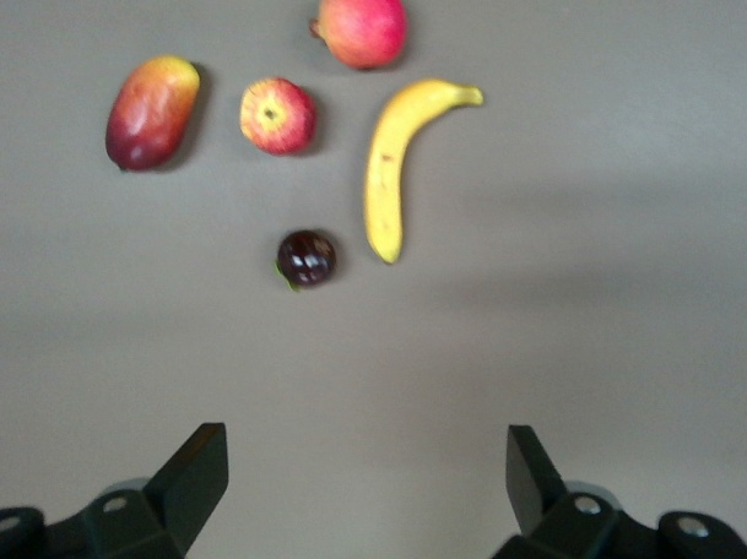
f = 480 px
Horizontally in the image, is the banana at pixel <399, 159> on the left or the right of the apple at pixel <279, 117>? right
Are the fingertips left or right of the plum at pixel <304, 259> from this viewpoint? right
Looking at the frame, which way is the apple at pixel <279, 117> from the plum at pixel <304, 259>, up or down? up
